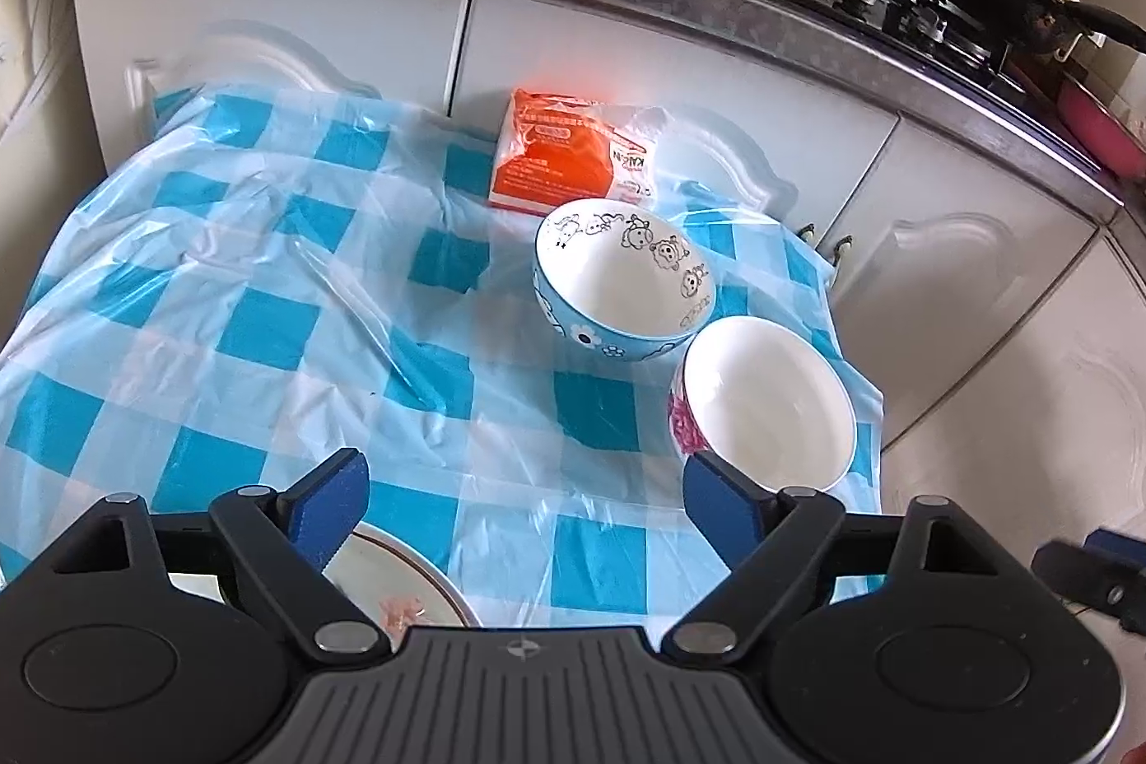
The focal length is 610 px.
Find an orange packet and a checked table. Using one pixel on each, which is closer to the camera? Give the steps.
Orange packet: pixel (556, 153), depth ~ 43.0 cm
Checked table: pixel (252, 318), depth ~ 33.9 cm
Compare the depths: 33.9 < 43.0
Closer to the camera: checked table
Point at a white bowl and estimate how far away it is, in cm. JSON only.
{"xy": [766, 408], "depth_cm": 35.5}
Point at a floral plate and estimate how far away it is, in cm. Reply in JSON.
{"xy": [392, 585], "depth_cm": 23.3}
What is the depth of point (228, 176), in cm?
40.5
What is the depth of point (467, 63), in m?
0.456
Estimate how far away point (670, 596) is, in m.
0.292
